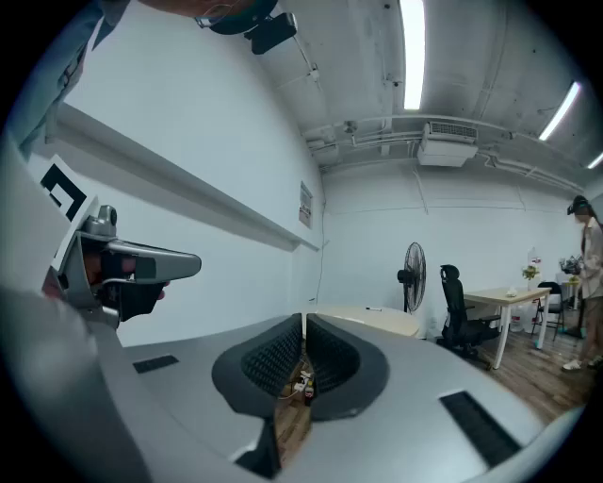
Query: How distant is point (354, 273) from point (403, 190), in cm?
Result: 172.3 centimetres
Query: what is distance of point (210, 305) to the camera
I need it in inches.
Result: 29.7 inches
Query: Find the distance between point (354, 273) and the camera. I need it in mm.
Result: 2230 millimetres
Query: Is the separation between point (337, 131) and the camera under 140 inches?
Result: Yep
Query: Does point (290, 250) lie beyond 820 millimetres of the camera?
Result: Yep
